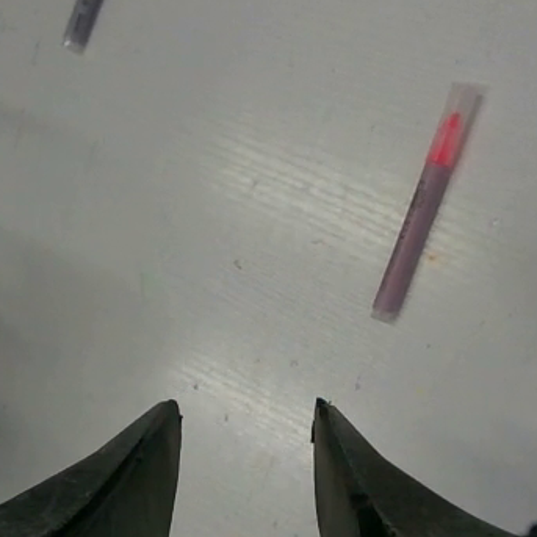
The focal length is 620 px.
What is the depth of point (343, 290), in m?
0.325
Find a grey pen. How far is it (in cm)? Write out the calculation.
Location: (464, 99)
Edge pixels: (380, 318), (470, 84)
Apparent size = sqrt((470 - 380)^2 + (318 - 84)^2) = 251 px
Real size: about 12.1 cm
Depth = focal length * real size / apparent size = 620 * 12.1 / 251 = 29.9 cm
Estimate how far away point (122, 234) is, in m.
0.381
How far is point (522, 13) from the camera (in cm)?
28.5
